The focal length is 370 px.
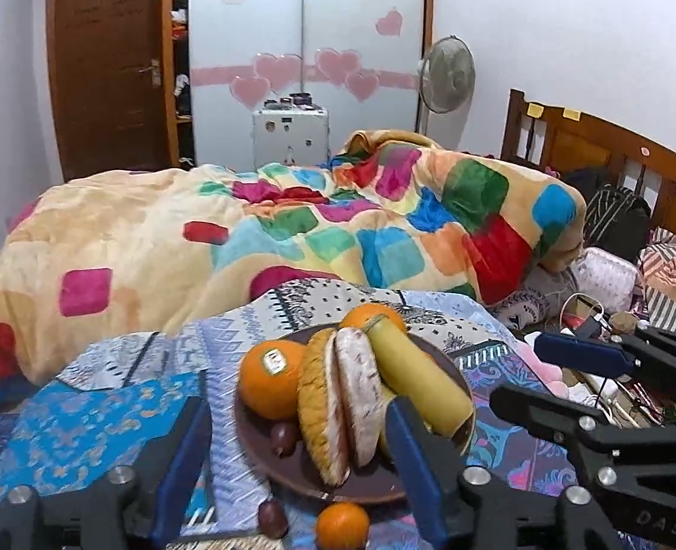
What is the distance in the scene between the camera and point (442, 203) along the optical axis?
2.600 ft

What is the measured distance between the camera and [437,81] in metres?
1.543

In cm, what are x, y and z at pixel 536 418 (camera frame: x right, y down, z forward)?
(8.1, 5.4, 12.2)

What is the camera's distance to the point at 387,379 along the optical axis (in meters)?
0.262

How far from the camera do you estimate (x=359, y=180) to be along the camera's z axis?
106.8cm

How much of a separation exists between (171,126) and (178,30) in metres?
0.562

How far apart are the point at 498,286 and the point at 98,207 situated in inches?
30.74

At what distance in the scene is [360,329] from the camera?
0.894 ft

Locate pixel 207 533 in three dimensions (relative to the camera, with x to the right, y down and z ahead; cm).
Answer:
(-8.2, 16.6, 18.2)

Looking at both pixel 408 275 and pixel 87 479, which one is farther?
pixel 408 275

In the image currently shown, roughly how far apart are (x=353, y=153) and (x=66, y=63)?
2184 mm

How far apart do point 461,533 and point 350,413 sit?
0.167 meters

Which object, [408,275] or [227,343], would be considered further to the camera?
[408,275]

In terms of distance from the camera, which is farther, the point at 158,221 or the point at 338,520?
the point at 158,221

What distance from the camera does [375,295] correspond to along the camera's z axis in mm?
531

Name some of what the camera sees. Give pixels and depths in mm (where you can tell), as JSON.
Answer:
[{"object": "standing fan", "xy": [445, 74], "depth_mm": 1538}, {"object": "dark small fruit", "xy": [284, 439], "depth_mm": 234}, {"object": "brown plate", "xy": [359, 493], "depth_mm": 203}, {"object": "wooden headboard", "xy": [596, 148]}, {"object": "bunched multicoloured blanket", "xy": [299, 225], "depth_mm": 685}]

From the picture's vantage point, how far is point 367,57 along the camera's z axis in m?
1.865

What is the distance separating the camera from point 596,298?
31.37 inches
